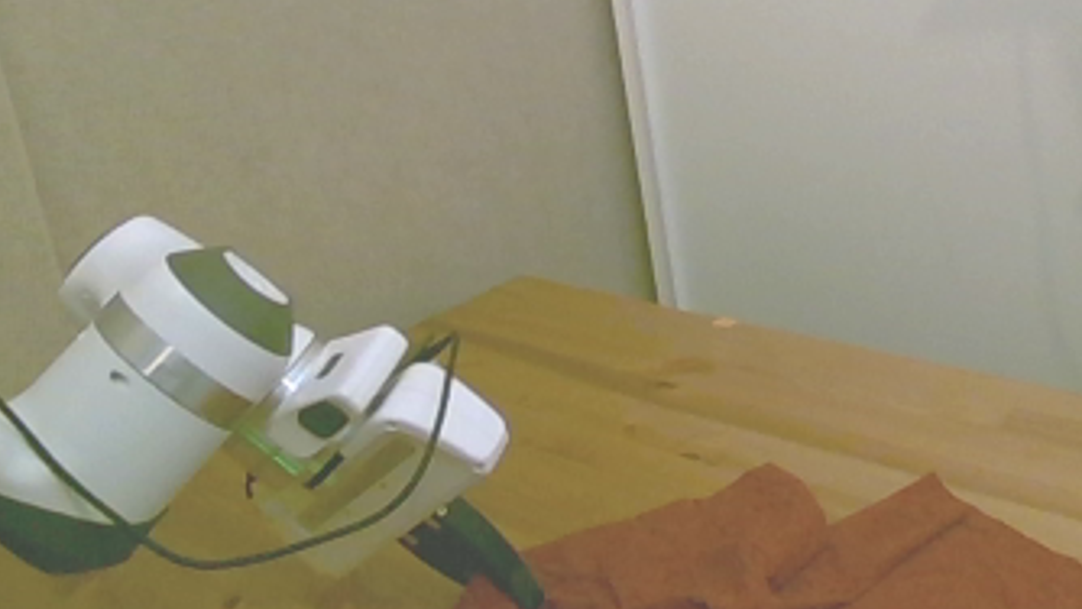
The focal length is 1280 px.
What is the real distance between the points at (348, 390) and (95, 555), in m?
0.15
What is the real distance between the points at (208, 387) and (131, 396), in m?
0.04
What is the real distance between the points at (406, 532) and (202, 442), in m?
0.19
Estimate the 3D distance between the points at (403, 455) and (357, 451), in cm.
3.0
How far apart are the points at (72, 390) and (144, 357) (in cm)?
3.9
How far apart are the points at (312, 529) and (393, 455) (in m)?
0.11
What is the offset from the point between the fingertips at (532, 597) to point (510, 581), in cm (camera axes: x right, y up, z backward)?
-1.2, 1.7, 1.9
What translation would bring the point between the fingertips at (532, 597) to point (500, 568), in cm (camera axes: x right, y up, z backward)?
-1.8, 2.6, 2.0
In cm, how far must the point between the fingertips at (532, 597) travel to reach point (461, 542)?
6.7
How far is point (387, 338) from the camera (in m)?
0.76
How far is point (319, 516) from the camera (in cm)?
82.5
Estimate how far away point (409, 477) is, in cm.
77.2
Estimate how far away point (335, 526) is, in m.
0.82
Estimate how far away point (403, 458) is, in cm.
76.4
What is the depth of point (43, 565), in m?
0.64
